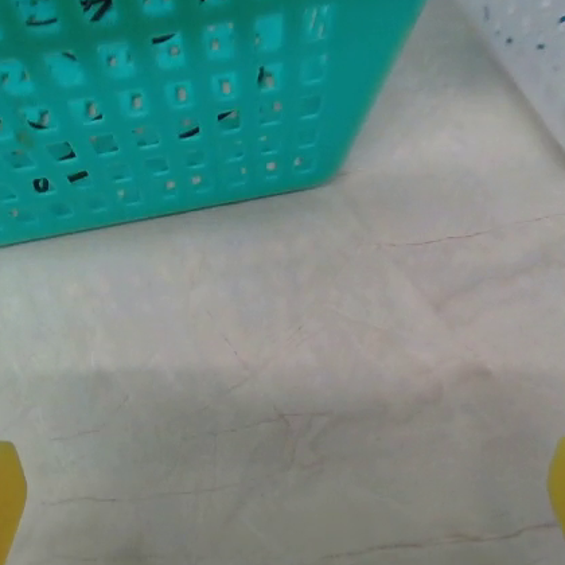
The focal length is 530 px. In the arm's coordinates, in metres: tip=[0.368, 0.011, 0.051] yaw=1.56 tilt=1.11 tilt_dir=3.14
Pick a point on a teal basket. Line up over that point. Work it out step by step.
Teal basket: pixel (123, 104)
Where the gripper would land: (289, 516)
Error right in the picture ≈ -0.036 m
Error up in the picture ≈ 0.075 m
Picture right, in the arm's axes = (cos(yaw), sin(yaw)) = (cos(1.56), sin(1.56)) = (0.011, 1.000)
Picture up, in the arm's axes = (-sin(yaw), cos(yaw)) = (-1.000, 0.011)
Move = error right × picture right + error up × picture up = -0.036 × (0.011, 1.000) + 0.075 × (-1.000, 0.011) = (-0.075, -0.035) m
Target = tip + move = (0.368, 0.011) + (-0.075, -0.035) = (0.293, -0.024) m
Distance to move = √((-0.075)² + (-0.035)²) = 0.083 m
Lined up already (within 0.02 m)? 0.083 ≥ 0.02, so no
